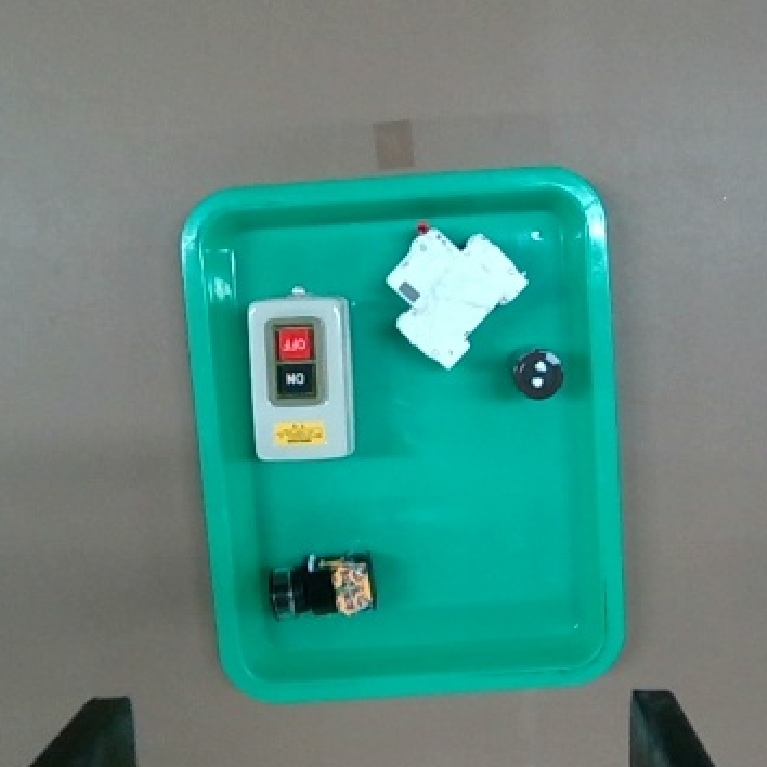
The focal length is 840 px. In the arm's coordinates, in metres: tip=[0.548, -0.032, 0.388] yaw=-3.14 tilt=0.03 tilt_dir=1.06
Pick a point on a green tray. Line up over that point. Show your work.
Green tray: pixel (479, 492)
Going straight down, the gripper lands at: (434, 417)
Error right in the picture ≈ 0.029 m
Error up in the picture ≈ -0.050 m
Picture right, in the arm's axes = (cos(yaw), sin(yaw)) = (cos(-3.14), sin(-3.14)) = (-1.000, -0.002)
Picture up, in the arm's axes = (-sin(yaw), cos(yaw)) = (0.002, -1.000)
Move = error right × picture right + error up × picture up = 0.029 × (-1.000, -0.002) + (-0.050) × (0.002, -1.000) = (-0.029, 0.050) m
Goal = tip + move = (0.548, -0.032) + (-0.029, 0.050) = (0.519, 0.018) m
Length of the move = √((-0.029)² + 0.050²) = 0.058 m
Lined up before moving (within 0.02 m)? 0.058 ≥ 0.02, so no
